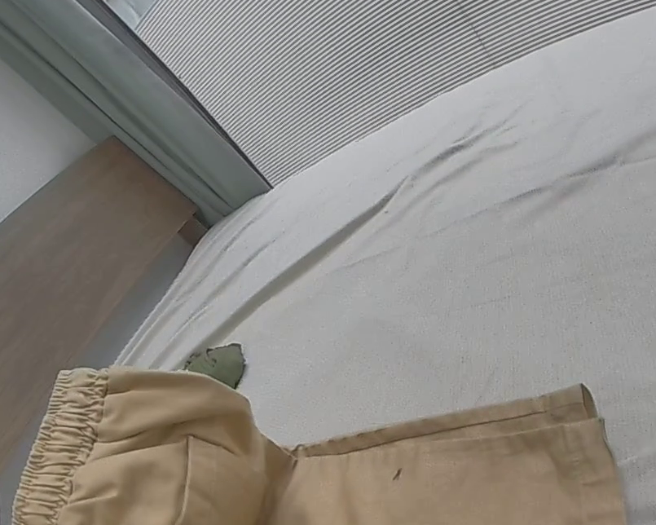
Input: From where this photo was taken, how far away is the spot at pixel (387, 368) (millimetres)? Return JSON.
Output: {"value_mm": 365}
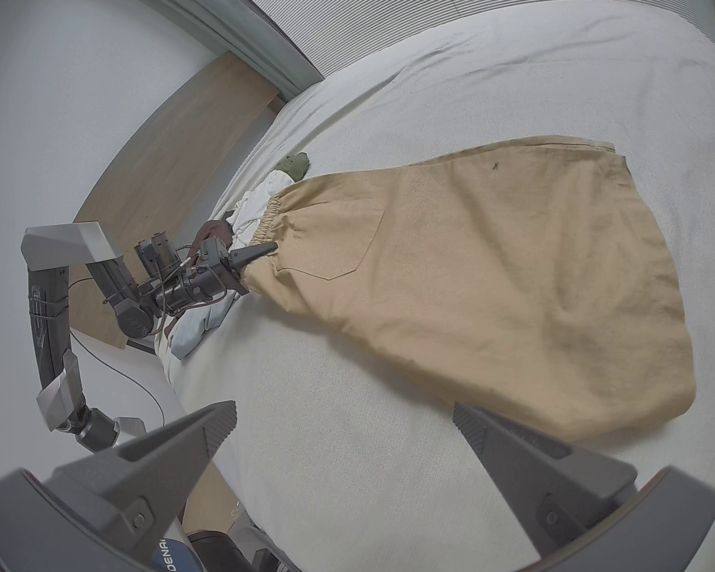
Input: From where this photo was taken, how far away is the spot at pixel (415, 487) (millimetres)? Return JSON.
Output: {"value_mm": 147}
